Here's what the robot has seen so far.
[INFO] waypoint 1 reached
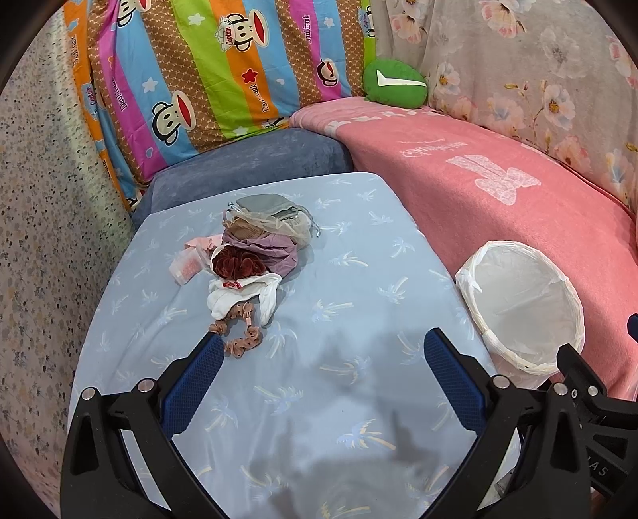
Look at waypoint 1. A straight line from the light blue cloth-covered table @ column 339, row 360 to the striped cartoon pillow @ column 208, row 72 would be 104.0 cm long.
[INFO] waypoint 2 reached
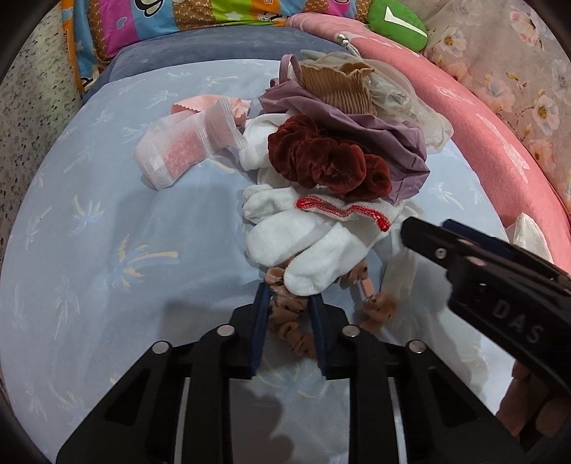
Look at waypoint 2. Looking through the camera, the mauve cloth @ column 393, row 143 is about 12.2 cm away.
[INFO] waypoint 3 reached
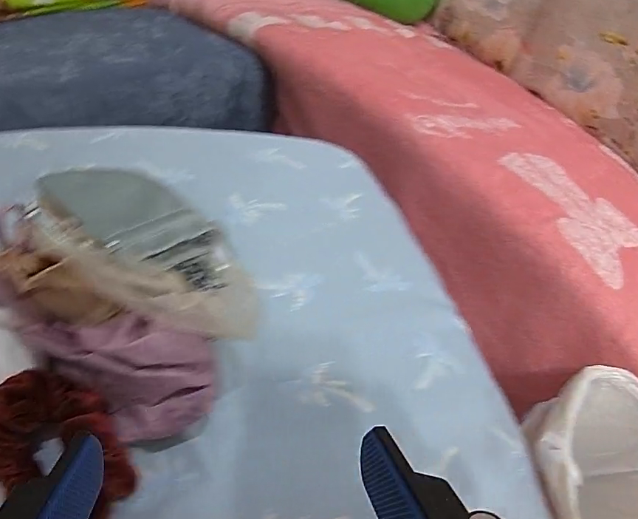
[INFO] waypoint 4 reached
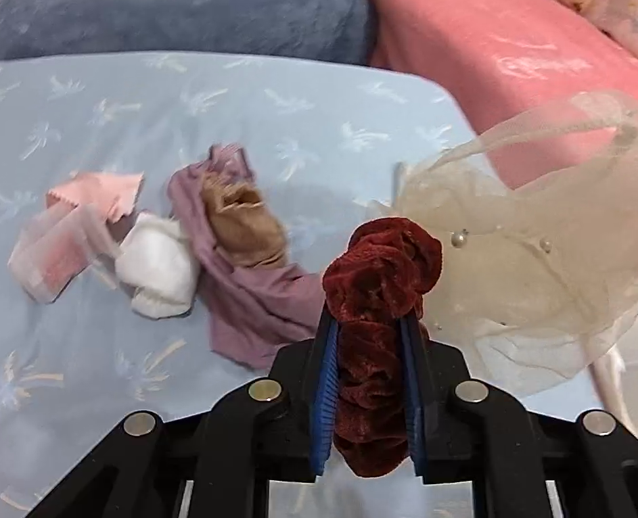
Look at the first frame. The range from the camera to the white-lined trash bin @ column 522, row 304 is 38.0 cm.
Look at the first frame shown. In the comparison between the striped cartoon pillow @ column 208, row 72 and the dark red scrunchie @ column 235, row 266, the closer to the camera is the dark red scrunchie.
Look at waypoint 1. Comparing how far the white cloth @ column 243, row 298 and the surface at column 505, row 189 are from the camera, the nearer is the white cloth @ column 243, row 298.
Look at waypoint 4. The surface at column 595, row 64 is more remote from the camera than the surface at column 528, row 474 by 55.4 cm.
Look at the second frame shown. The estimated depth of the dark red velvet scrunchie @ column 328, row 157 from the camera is 10.7 cm.
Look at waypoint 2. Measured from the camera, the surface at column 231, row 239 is 13.7 cm away.
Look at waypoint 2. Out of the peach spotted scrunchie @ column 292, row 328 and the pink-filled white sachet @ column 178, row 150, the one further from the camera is the pink-filled white sachet.
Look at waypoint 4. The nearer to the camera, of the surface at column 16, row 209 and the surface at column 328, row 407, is the surface at column 328, row 407.
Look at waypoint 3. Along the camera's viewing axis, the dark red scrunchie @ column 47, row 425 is 18.1 cm out.
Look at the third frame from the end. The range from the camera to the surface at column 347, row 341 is 7.4 cm.
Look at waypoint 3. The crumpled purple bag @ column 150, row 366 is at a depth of 18.6 cm.
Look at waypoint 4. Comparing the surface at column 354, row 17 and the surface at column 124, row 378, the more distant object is the surface at column 354, row 17.
